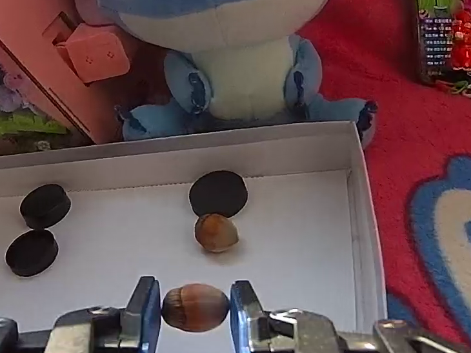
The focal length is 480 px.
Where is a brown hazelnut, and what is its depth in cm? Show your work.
Position in the image: (217, 231)
Endpoints: (195, 234), (238, 234)
Apparent span = 238 - 195 = 43 px
Real span ≈ 2.2 cm
Depth = focal length × real span / apparent span = 480 × 2.2 / 43 = 24.6 cm
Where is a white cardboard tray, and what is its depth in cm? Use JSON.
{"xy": [366, 228], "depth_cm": 20.4}
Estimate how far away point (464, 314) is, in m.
0.18
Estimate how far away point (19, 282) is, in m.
0.27
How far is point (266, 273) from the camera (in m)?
0.23
